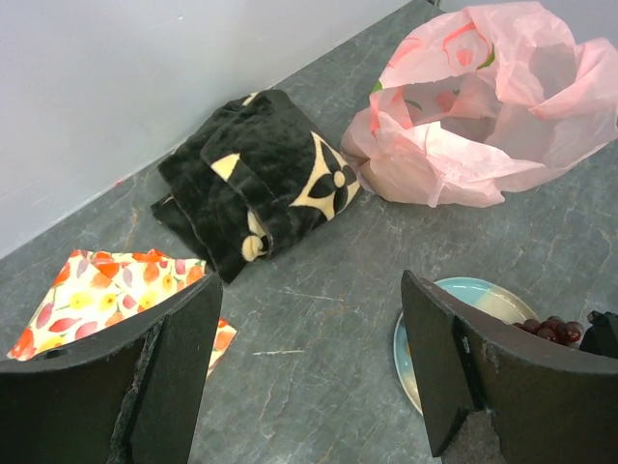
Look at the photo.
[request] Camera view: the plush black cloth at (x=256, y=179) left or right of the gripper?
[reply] left
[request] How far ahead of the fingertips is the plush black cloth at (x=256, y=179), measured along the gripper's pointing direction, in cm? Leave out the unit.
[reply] 32.4
